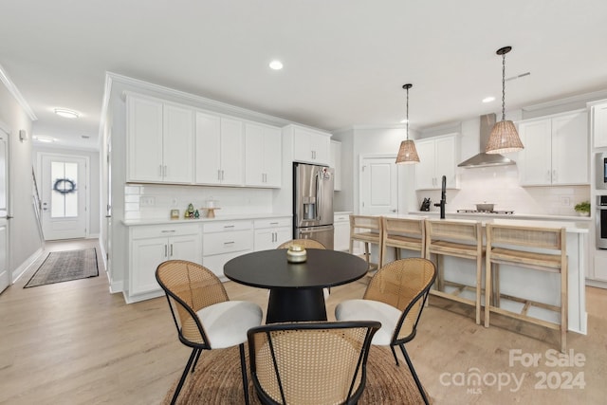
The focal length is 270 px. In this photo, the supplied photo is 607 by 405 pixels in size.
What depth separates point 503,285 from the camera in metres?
2.62

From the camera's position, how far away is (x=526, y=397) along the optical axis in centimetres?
159

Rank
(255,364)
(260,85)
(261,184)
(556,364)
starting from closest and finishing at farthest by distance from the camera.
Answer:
(255,364), (556,364), (260,85), (261,184)

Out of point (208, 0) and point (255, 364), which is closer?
point (255, 364)

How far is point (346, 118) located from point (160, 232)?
3643 millimetres

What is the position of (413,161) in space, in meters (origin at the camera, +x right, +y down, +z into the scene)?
(1.35, -0.50, 3.29)

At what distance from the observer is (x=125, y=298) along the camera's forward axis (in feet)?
10.1

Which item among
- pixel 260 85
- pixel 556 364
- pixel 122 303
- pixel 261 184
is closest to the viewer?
pixel 556 364

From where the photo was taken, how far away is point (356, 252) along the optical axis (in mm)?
5258

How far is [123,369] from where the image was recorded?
72.7 inches

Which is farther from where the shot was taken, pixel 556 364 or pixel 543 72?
pixel 543 72

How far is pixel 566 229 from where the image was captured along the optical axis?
6.74 ft

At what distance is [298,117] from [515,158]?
3.68m

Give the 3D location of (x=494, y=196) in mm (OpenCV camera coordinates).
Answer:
(3372, -100, 4770)

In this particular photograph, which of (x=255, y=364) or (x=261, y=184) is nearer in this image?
(x=255, y=364)

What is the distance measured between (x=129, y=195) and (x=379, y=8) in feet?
11.2

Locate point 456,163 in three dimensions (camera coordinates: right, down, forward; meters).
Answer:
(2.89, -0.73, 5.10)

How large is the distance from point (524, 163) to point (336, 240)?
129 inches

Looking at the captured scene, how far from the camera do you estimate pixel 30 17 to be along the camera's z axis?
2215mm

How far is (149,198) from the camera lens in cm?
359

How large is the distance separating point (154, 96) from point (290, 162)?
7.05ft

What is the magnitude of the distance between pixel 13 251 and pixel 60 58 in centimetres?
290

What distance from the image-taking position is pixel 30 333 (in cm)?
233
